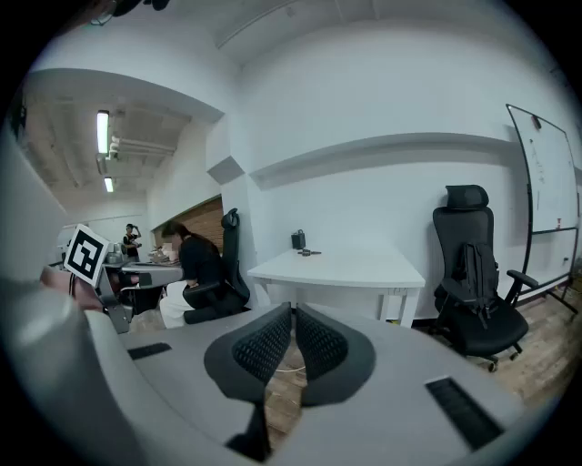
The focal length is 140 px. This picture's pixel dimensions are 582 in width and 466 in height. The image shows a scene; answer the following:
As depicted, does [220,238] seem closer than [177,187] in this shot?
Yes

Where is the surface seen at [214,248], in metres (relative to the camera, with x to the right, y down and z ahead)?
(-0.748, 0.149, 1.216)

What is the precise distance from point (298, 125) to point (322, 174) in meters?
0.497

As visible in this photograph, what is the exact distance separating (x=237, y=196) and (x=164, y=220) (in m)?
3.321

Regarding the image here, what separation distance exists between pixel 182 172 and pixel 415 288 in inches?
139.24

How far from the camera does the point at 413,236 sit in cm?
90.3

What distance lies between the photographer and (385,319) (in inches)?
41.29

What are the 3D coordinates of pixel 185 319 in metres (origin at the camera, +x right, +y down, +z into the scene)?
(-0.904, 0.730, 0.887)

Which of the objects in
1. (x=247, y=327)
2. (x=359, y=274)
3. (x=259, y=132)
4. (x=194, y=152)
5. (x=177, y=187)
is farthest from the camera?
(x=177, y=187)

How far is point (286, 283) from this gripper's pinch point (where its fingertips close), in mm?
634

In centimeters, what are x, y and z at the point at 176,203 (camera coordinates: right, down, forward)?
(-247.2, -64.7, 241.3)

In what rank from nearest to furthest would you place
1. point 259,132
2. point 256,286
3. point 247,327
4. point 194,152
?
point 247,327 < point 256,286 < point 259,132 < point 194,152

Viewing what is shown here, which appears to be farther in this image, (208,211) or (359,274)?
(208,211)

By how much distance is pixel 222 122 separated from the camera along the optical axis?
1.181 meters

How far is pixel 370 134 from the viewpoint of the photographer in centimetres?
80.3

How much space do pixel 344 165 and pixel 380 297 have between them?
1.239 metres

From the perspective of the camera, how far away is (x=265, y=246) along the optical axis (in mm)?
1488

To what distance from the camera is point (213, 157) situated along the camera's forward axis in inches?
50.79

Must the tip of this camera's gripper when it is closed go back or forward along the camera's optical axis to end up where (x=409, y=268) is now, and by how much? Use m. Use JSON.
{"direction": "forward", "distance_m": 0.402}

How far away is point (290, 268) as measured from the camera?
0.789 meters

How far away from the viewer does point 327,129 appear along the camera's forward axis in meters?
0.937

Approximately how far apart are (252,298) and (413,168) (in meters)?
1.966

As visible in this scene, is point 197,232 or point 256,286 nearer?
point 256,286

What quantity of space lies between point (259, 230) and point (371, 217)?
42.38 inches

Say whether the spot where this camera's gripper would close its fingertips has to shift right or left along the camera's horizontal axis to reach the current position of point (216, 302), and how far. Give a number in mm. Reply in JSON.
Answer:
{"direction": "left", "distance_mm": 612}

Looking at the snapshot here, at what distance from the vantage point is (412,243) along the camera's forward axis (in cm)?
91.2

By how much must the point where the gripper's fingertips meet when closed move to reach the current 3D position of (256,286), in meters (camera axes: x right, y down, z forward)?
(-0.212, 0.276, 0.706)
